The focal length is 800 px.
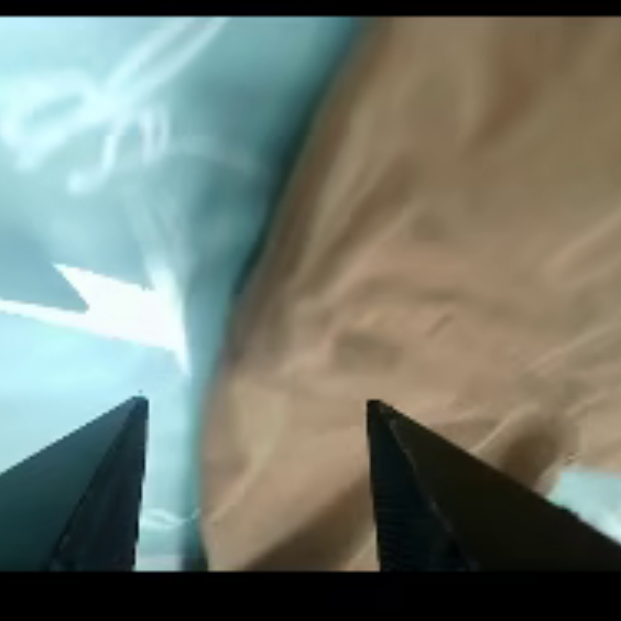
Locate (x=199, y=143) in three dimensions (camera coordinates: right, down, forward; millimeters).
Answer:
(-22, -34, 158)

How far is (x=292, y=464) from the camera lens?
269 mm

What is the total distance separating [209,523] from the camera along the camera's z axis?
10.53 inches

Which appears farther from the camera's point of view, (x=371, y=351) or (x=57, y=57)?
(x=371, y=351)

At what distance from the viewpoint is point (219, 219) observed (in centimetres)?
17.5

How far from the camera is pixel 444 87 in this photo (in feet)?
0.61

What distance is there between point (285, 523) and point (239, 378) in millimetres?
100

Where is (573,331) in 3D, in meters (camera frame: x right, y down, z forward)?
(0.102, 0.008, 0.315)

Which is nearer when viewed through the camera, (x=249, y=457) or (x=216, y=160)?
(x=216, y=160)

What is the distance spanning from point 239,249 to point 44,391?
0.185 ft

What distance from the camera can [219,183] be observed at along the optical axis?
168mm

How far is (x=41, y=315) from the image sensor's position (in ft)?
0.55

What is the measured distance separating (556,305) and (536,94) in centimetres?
10.7

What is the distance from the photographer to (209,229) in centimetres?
17.5

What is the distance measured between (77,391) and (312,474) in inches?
4.55

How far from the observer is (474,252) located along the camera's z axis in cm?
23.9

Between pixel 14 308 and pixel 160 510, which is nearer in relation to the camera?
pixel 14 308

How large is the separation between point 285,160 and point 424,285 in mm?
78

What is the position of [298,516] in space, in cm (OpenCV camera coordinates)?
(-0.4, 7.8, 29.9)

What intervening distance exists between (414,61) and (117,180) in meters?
0.07

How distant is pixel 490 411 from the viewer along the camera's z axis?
0.33 m
